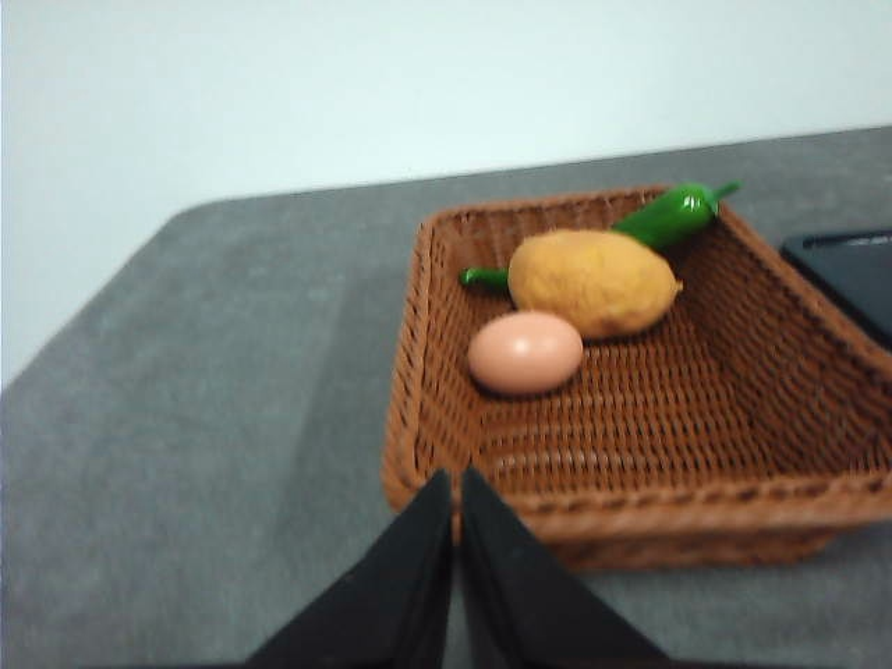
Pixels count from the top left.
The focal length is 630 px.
For a person facing the camera, which one is on their left, the green pepper seen at (x=686, y=208) or the egg seen at (x=524, y=351)?
the green pepper
If this photo were printed on thin paper and held up to a light, would the egg seen at (x=524, y=351) look to the right or left of the green pepper seen at (x=686, y=208) when seen from the front?
left
If the screen darkens row by row starting at the top, which of the green pepper seen at (x=686, y=208) or the egg seen at (x=524, y=351) goes dark first?
the green pepper
